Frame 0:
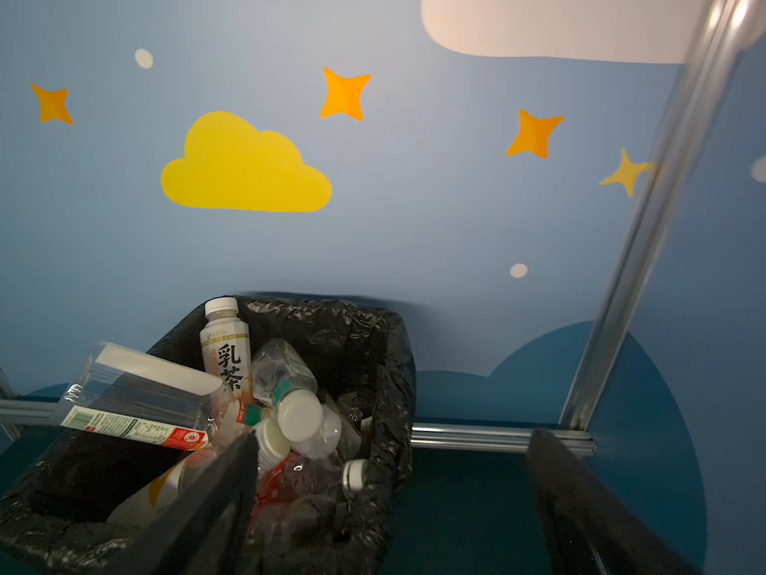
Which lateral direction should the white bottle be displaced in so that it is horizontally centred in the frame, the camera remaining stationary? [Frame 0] right
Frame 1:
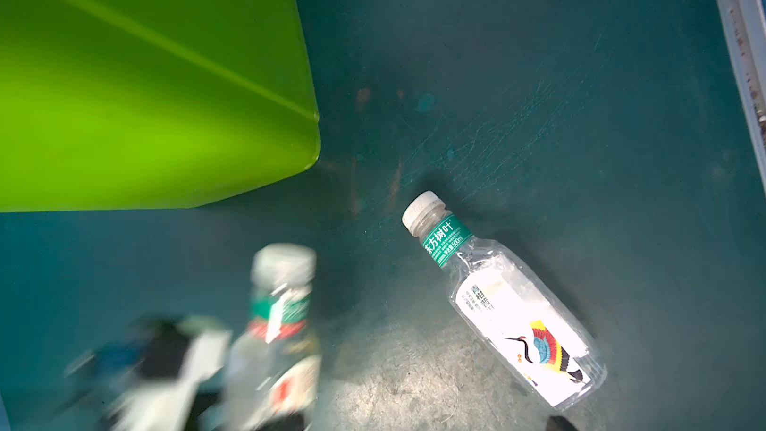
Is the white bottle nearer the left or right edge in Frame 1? right
